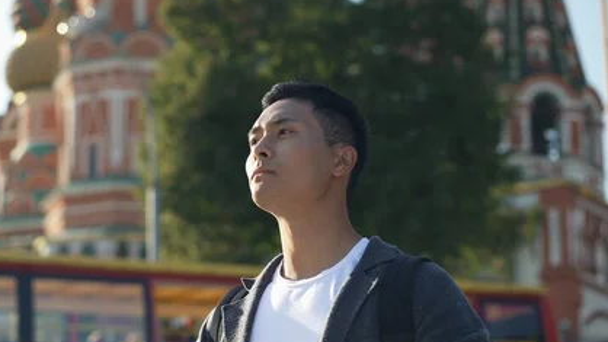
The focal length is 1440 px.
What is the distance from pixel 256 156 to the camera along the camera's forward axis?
320cm

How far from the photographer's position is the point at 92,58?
40.0 metres

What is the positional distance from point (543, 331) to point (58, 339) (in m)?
6.66

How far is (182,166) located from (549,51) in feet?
86.7

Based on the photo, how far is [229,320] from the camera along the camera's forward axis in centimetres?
332

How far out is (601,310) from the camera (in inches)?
1714

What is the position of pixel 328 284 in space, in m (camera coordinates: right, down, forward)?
(0.05, 0.25, 3.15)

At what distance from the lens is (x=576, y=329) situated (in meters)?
41.4

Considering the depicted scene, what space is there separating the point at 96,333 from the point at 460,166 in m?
10.1

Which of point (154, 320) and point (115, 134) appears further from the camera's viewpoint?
point (115, 134)

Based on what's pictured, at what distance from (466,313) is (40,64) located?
4685 cm

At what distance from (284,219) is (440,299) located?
0.50m

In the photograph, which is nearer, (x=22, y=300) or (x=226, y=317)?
(x=226, y=317)

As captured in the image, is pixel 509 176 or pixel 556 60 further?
pixel 556 60

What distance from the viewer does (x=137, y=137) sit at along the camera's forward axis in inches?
1588

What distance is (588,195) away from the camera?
143 ft

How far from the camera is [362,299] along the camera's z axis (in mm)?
2989

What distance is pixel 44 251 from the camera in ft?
132

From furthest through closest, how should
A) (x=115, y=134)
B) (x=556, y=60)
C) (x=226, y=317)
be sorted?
(x=556, y=60) → (x=115, y=134) → (x=226, y=317)

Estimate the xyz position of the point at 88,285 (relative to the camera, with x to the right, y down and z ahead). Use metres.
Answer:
(-2.46, 1.31, 16.43)

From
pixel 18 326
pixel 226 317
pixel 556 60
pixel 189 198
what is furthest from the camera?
pixel 556 60

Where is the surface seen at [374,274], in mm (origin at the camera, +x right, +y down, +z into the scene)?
(149, 218, 3049)

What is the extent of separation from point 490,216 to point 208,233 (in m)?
5.26
